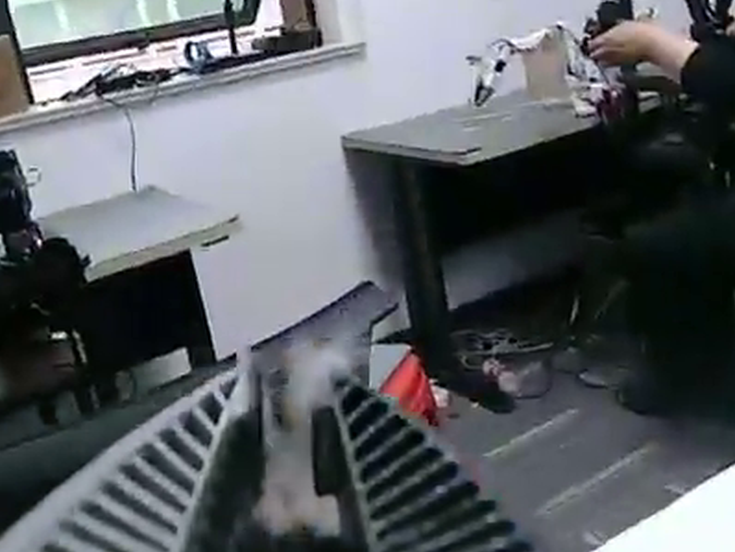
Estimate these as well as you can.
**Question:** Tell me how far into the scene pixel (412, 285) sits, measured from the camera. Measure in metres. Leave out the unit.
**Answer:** 2.523

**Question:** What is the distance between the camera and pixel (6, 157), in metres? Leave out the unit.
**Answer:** 1.171

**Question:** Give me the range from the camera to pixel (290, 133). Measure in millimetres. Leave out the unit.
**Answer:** 2316

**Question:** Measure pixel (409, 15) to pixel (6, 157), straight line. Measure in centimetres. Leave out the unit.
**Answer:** 153.3

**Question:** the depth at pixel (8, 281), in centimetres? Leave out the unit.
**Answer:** 116.0

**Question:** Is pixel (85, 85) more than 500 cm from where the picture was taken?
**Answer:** no

